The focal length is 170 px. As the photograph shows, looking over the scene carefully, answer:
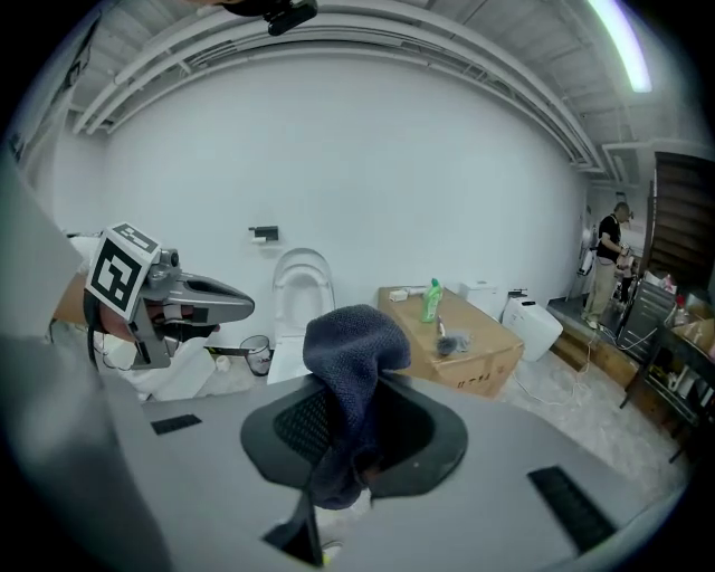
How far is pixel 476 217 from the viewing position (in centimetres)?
114.3

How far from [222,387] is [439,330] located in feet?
4.990

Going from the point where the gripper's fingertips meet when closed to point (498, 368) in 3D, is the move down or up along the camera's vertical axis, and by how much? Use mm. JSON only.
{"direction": "down", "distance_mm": 313}

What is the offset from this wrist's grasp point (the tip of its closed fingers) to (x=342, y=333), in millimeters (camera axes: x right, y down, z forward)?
(-2, -27, -16)

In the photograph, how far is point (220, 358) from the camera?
3.774ft

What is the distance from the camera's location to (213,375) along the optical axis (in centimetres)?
101.8

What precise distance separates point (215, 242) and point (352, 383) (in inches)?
54.87

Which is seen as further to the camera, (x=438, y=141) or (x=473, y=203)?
(x=473, y=203)

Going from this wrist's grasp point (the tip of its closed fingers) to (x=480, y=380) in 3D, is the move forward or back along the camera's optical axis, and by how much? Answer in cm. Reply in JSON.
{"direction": "forward", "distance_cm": 47.1}

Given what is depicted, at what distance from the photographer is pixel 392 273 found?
1.214 m

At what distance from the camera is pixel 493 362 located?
0.565m

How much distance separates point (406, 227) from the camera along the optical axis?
111.0cm

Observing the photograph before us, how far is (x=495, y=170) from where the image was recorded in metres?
1.020

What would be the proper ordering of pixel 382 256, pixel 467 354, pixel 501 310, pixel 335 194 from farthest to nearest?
1. pixel 501 310
2. pixel 382 256
3. pixel 335 194
4. pixel 467 354

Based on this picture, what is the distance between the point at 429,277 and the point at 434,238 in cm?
30.2

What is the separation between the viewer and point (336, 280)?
118.5 cm

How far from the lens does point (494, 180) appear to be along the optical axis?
1050 mm

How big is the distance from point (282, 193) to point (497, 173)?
5.583 ft

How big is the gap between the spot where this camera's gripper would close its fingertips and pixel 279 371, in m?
0.836

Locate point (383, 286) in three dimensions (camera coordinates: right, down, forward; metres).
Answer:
(0.182, 0.003, 1.244)

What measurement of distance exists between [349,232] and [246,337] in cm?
118.8

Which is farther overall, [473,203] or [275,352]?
[473,203]

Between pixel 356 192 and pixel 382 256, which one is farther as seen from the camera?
pixel 382 256

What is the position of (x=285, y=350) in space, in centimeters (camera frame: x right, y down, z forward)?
(-42.1, 36.6, 88.6)

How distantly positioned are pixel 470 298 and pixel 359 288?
863 millimetres

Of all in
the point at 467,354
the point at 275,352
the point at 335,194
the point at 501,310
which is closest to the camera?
the point at 467,354

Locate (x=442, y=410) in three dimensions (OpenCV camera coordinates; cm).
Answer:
(3.4, 5.1, 5.6)
